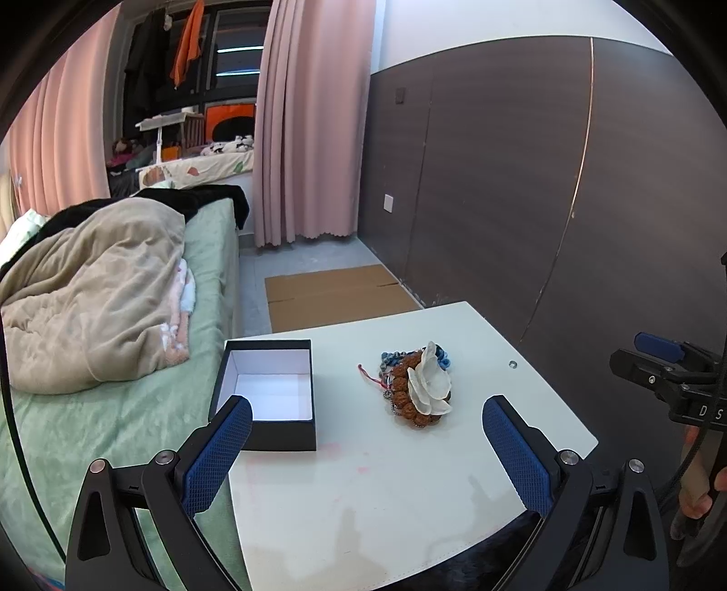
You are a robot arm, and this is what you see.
| sensor-to-pixel (416,368) distance | 31.7 cm |
| range to pixel (415,96) | 99.5 cm |
| pixel (480,499) z-depth | 22.4 cm |
| closest between pixel (231,103) and pixel (380,430) | pixel (380,430) |
| pixel (490,498) depth from viewpoint | 22.4 cm |
